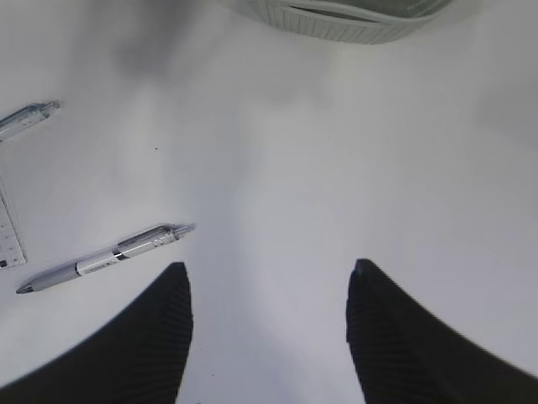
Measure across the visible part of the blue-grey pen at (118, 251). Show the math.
Actual size ≈ 15.0 cm
Opposite edges: (17, 290), (190, 224)
Size in the image = √((190 − 17)² + (290 − 224)²) = 185 px
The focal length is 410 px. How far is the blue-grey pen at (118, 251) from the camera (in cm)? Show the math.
Distance = focal length × actual size ÷ size in the image = 410 × 15.0 ÷ 185 = 33.2 cm
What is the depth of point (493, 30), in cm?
33.8
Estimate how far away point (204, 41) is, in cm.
34.0
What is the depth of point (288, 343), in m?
0.348
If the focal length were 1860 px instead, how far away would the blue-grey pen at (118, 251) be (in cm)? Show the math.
Distance = focal length × actual size ÷ size in the image = 1860 × 15.0 ÷ 185 = 150.8 cm
